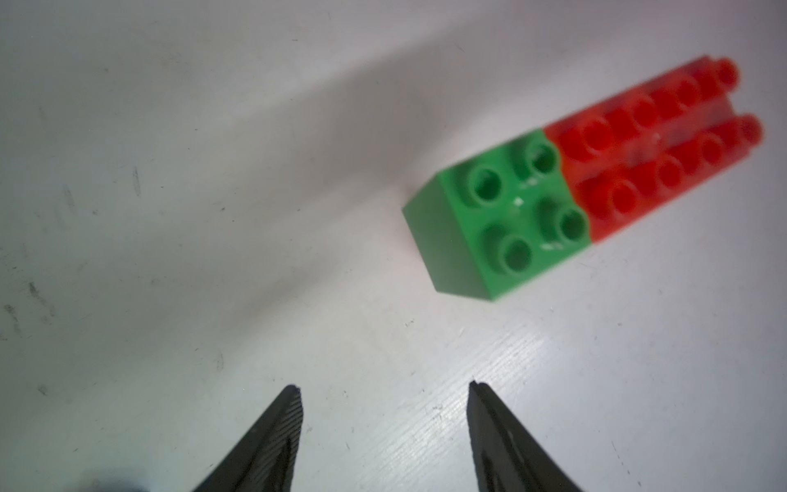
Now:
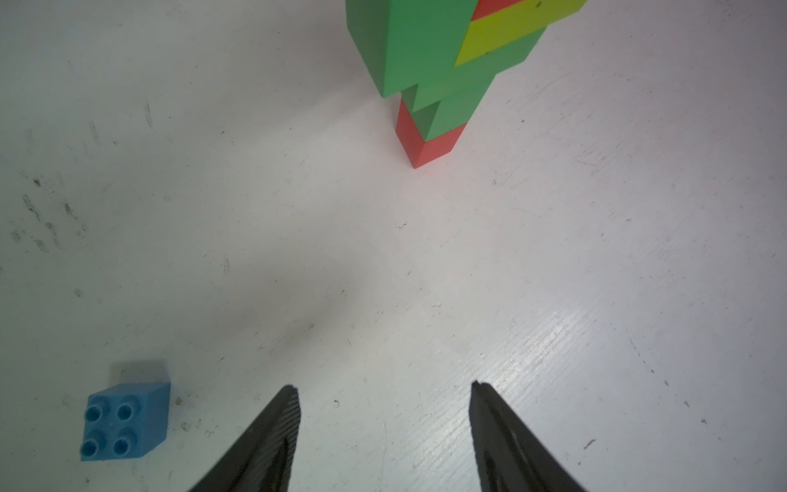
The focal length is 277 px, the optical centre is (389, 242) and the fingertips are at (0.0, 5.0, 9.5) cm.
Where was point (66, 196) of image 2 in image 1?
[31, 273]
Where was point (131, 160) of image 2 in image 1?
[114, 235]
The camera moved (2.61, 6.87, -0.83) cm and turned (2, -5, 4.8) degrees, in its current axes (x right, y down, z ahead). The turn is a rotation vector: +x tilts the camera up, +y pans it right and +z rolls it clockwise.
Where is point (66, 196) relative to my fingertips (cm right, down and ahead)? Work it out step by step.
In image 1: (31, 273)
Lens distortion: small
Without the rotation = (31, 273) rotated by (-2, 5, -4.8) degrees = (91, 305)
Parallax in y = 305 - 196 = 109 px
Pixels from centre = 305 - 242 = 63 px
Depth = (focal length * move down - pixels from centre * move ahead) / parallax = (277 * 6.87 - 63 * (-0.83)) / 109 = (1902.99 - (-52.29)) / 109 = 1955.28 / 109 = 17.9 cm
Right of the camera ~ -21.0 cm
Down from the camera ~ -2.8 cm
From the fingertips = (right, down, depth) - fingertips = (-21.0, -2.8, 17.9) - (0.0, 5.0, 9.5) = (-21.0, -7.8, 8.4) cm
Would the fingertips close on that exact spot? no
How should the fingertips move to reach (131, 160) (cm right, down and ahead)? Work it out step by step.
In image 1: (114, 235)
Lens distortion: small
Without the rotation = (114, 235) rotated by (-2, 5, -4.8) degrees = (159, 265)
Parallax in y = 265 - 160 = 105 px
Pixels from centre = 265 - 242 = 23 px
Depth = (focal length * move down - pixels from centre * move ahead) / parallax = (277 * 6.87 - 23 * (-0.83)) / 105 = (1902.99 - (-19.09)) / 105 = 1922.08 / 105 = 18.3 cm
Right of the camera ~ -17.1 cm
Down from the camera ~ -5.1 cm
From the fingertips = (right, down, depth) - fingertips = (-17.1, -5.1, 18.3) - (0.0, 5.0, 9.5) = (-17.1, -10.1, 8.8) cm
Would the fingertips close on that exact spot? no
